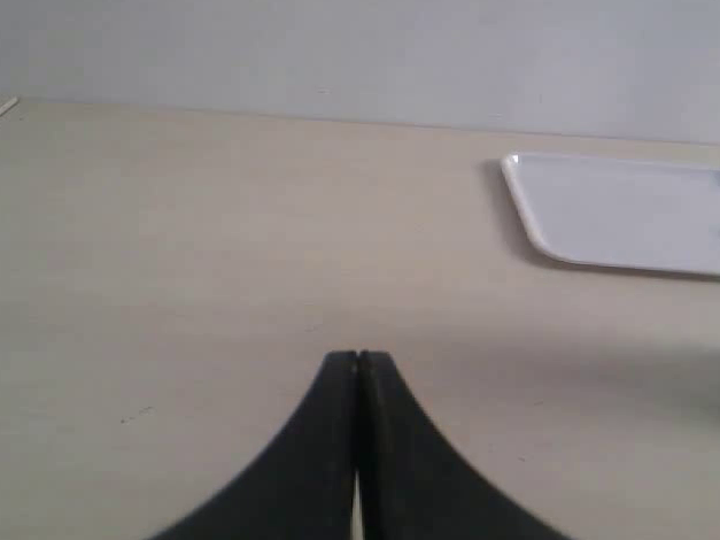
white tray in view: Y.
real distance pixel (644,180) to pixel (417,450): 611 mm.
